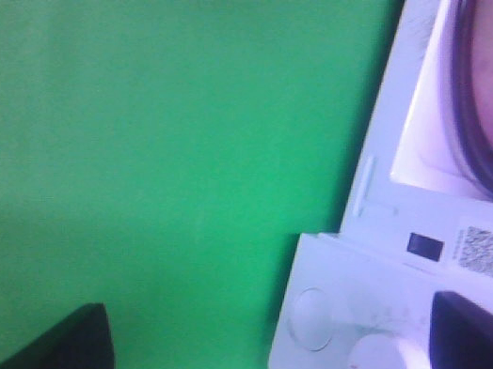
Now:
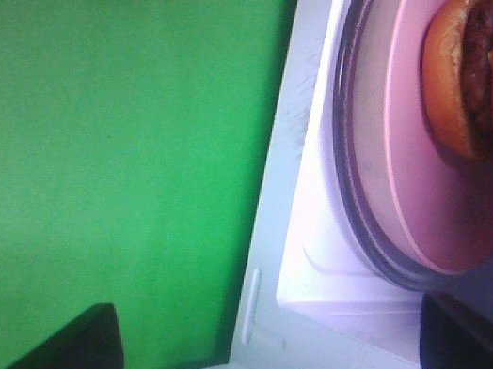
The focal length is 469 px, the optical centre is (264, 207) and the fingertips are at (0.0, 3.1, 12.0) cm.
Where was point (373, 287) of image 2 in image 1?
[462, 186]
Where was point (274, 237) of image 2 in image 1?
[391, 127]
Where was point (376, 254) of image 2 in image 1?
[473, 156]
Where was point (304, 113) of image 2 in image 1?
[430, 19]
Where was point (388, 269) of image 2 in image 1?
[480, 171]
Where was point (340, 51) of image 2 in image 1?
out of view
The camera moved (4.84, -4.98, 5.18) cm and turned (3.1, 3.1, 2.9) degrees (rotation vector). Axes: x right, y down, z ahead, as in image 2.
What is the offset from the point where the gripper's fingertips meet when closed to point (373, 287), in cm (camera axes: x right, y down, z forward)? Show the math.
Same point in image 1: (462, 186)
Lens distortion: small
Corrected for the turn = (462, 186) rotated by (-3.1, -3.1, -2.9) degrees = (432, 202)
Disparity in y = 202 - 287 = -85 px
Pixels from centre = 202 - 207 = -5 px
Depth = (focal length * move down - pixels from centre * move ahead) / disparity = (469 * (-4.98) - (-5) * 5.18) / (-85) = (-2335.62 - (-25.9)) / (-85) = -2309.72 / (-85) = 27.2 cm
Right of the camera = (x - centre x) * depth / focal length = (373 - 264) * 27.2 / 469 = 6.3 cm
Down from the camera = (y - centre y) * depth / focal length = (287 - 207) * 27.2 / 469 = 4.6 cm
From the fingertips = (right, down, depth) - fingertips = (6.3, 4.6, 27.2) - (0.0, 3.1, 12.0) = (6.3, 1.5, 15.2) cm
Is that point where the fingertips would close? no
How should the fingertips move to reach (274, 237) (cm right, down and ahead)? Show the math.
Same point in image 1: (391, 127)
Lens distortion: small
Corrected for the turn = (391, 127) rotated by (-3.1, -3.1, -2.9) degrees = (360, 148)
Disparity in y = 148 - 237 = -89 px
Pixels from centre = 148 - 207 = -59 px
Depth = (focal length * move down - pixels from centre * move ahead) / disparity = (469 * (-4.98) - (-59) * 5.18) / (-89) = (-2335.62 - (-305.62)) / (-89) = -2030 / (-89) = 22.8 cm
Right of the camera = (x - centre x) * depth / focal length = (274 - 264) * 22.8 / 469 = 0.5 cm
Down from the camera = (y - centre y) * depth / focal length = (237 - 207) * 22.8 / 469 = 1.5 cm
From the fingertips = (right, down, depth) - fingertips = (0.5, 1.5, 22.8) - (0.0, 3.1, 12.0) = (0.5, -1.6, 10.8) cm
Is that point where the fingertips would close? no
